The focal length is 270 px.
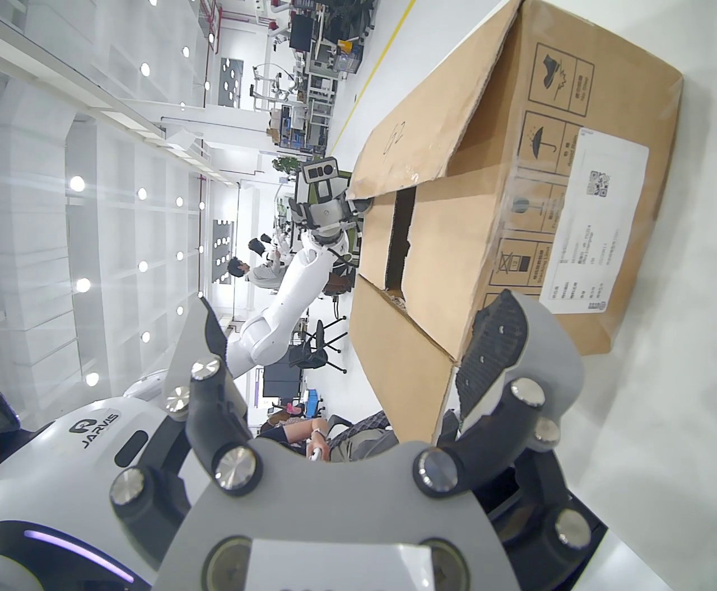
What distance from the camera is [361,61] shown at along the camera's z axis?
395.1cm

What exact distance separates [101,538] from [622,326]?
62.2 cm

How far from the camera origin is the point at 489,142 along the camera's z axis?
0.548 ft

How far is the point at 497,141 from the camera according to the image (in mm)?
161

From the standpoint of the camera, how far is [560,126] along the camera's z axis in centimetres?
15.6

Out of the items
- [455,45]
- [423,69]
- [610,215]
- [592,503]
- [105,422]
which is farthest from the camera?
[423,69]

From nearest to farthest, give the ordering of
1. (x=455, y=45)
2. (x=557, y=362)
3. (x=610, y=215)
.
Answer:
(x=557, y=362)
(x=610, y=215)
(x=455, y=45)

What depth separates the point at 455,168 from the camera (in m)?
0.20

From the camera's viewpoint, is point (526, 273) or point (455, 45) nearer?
point (526, 273)

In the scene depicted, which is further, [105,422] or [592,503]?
[105,422]

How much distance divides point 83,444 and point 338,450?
977mm

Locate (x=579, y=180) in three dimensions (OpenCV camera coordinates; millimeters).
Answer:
(159, -71, 169)

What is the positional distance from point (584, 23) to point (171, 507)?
0.982ft

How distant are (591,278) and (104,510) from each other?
0.59 metres

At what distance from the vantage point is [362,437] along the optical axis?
1.07 metres

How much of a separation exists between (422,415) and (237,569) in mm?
196

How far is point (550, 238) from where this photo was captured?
0.18 metres

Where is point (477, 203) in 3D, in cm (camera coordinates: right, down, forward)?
(9.0, -5.5, 17.9)

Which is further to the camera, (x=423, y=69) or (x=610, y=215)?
(x=423, y=69)

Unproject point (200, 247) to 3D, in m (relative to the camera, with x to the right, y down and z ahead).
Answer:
(-3.910, -0.998, 7.078)

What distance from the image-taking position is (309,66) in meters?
4.49

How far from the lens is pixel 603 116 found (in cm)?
15.7
